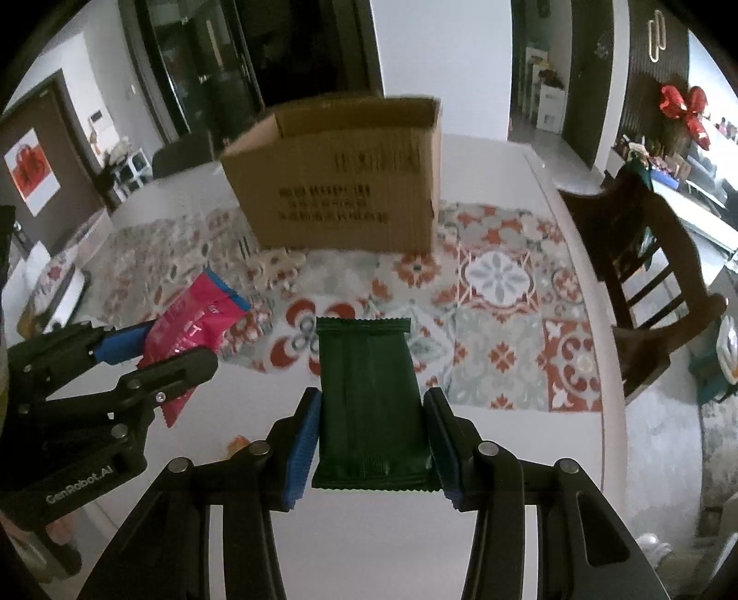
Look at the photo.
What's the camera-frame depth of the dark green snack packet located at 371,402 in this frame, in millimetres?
roughly 109 mm
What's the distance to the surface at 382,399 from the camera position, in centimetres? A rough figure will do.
roughly 11 cm
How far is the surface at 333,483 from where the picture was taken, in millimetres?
roughly 91 mm
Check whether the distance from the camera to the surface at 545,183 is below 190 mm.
nope
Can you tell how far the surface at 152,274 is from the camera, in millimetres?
roughly 391 mm
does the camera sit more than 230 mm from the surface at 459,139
yep
